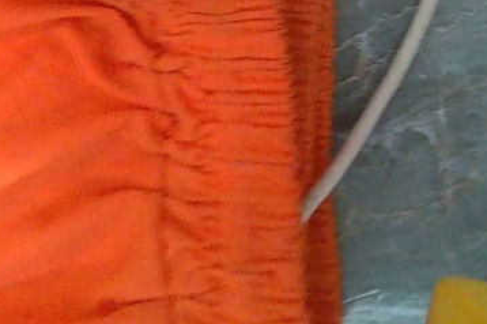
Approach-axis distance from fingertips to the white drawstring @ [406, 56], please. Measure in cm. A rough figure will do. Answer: 8 cm along the approach axis.
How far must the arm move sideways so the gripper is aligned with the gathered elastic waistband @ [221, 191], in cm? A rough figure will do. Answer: Maybe 1 cm right.
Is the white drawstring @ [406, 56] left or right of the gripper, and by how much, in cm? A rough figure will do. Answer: Maybe 7 cm right.
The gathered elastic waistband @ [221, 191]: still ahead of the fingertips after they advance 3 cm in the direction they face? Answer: Yep
